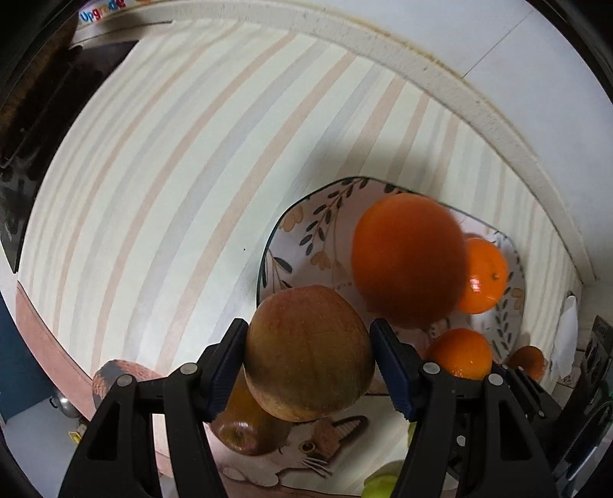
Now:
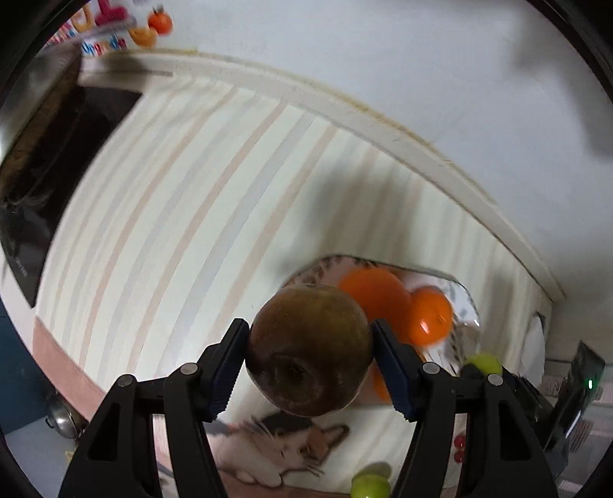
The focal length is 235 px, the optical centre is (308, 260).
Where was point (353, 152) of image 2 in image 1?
[374, 81]
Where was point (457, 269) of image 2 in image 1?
[499, 227]
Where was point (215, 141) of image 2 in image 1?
[213, 68]
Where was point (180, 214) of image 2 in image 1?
[163, 142]
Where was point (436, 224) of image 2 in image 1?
[476, 168]
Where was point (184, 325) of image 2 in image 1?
[157, 276]
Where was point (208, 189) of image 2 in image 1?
[200, 113]
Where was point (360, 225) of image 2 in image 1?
[388, 154]
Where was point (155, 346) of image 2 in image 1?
[124, 304]
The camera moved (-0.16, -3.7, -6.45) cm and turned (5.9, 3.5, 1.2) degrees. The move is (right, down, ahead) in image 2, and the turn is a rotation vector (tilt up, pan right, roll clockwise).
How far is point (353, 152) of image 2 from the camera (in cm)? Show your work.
Match in image 1: (374, 81)
Lens distortion: too large to triangulate
Depth ≈ 28.2 cm
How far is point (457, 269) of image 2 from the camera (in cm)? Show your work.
Match in image 1: (499, 227)
Lens distortion: too large to triangulate
Depth ≈ 28.6 cm
